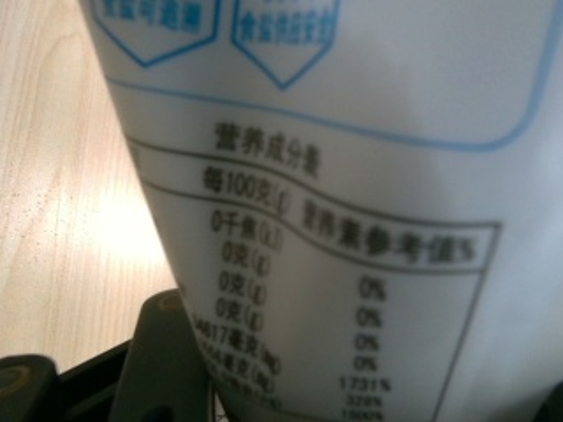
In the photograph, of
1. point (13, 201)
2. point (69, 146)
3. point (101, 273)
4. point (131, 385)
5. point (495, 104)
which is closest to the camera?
point (495, 104)

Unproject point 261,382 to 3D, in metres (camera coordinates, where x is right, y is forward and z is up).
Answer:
(-0.003, 0.063, -0.028)

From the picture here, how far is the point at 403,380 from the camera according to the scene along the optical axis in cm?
5.7

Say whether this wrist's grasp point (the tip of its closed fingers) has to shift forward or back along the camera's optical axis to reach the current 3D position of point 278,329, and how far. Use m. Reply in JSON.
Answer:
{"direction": "back", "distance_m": 0.053}

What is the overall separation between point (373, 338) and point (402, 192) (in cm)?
2.2

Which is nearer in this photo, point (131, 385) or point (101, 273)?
point (131, 385)

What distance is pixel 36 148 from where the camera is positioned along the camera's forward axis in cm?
17.8

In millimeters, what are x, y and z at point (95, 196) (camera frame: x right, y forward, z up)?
(-107, 228, 9)

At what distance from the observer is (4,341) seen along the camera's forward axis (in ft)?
0.542

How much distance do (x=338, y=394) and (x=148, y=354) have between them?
0.116 feet

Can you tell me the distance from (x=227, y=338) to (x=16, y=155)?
0.502 feet

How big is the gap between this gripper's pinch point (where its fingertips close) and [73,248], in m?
0.159

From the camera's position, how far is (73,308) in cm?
21.1

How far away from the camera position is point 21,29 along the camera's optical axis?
16.6 cm

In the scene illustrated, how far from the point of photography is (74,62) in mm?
201

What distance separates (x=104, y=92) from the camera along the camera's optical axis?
23.0 cm

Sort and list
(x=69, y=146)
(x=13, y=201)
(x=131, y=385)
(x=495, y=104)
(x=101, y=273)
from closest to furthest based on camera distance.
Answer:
(x=495, y=104) < (x=131, y=385) < (x=13, y=201) < (x=69, y=146) < (x=101, y=273)

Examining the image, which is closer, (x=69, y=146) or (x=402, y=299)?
(x=402, y=299)

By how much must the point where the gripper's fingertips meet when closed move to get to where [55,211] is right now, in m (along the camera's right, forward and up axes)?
(-0.126, 0.082, 0.006)

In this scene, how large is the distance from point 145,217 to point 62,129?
0.358 feet

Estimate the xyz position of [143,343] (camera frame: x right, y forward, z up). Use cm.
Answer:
(-2.6, 7.4, -2.5)

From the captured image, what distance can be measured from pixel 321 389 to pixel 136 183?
24.7 centimetres

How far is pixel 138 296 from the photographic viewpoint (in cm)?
28.9

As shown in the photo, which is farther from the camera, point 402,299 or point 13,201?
point 13,201

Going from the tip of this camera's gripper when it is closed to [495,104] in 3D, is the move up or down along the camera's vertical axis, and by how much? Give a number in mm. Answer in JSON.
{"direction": "up", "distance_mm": 19}

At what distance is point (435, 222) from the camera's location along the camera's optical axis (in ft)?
0.157

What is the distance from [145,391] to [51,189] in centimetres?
15.9
